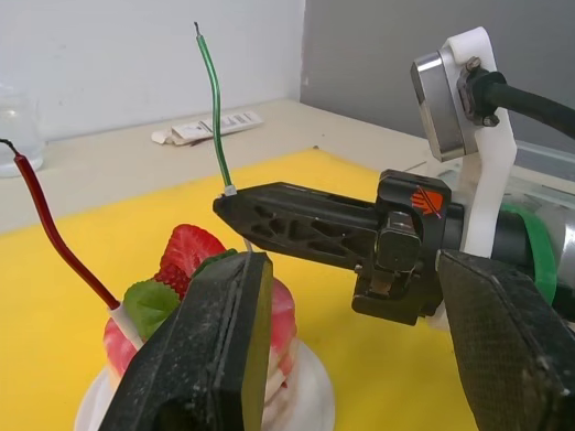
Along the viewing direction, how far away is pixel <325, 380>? Estimated at 22.6 centimeters.
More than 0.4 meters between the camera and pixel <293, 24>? yes
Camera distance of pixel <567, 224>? Roughly 14.9 centimeters from the viewpoint.
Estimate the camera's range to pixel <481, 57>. Estimated at 13.8 centimeters.
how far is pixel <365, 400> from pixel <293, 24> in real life Looks like 81.5 centimeters.
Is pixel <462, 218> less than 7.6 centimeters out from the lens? no
